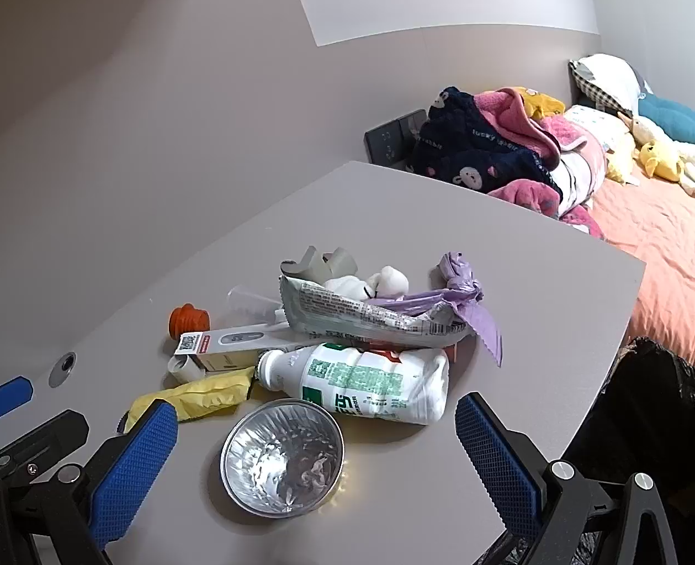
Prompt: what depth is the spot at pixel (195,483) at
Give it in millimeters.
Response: It's roughly 208 mm from the lens.

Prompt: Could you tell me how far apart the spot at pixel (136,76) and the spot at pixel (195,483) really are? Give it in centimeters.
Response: Best guess: 46.2 cm.

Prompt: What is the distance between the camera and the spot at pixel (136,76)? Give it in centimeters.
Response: It's about 31.1 cm away.

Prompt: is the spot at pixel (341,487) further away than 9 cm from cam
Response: Yes.

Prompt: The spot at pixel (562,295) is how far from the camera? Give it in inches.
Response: Maybe 10.3 in.

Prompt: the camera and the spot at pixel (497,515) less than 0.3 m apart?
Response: Yes.

